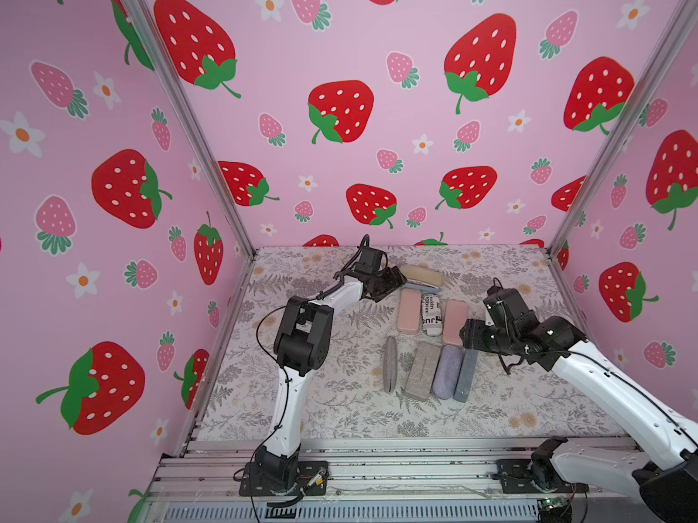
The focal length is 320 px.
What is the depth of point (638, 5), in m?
0.71
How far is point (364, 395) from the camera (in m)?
0.89
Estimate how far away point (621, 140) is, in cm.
90.6
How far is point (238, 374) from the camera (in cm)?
92.5
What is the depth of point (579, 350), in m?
0.50
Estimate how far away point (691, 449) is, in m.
0.40
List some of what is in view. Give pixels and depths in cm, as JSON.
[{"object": "grey case teal lining", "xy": [419, 378], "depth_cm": 87.8}, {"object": "purple case brown lining", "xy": [449, 365], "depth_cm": 90.3}, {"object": "closed pink glasses case", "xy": [409, 305], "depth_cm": 106.2}]
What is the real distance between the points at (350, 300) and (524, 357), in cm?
39.3
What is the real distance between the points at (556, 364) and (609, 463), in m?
0.19
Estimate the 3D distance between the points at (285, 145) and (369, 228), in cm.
39.6
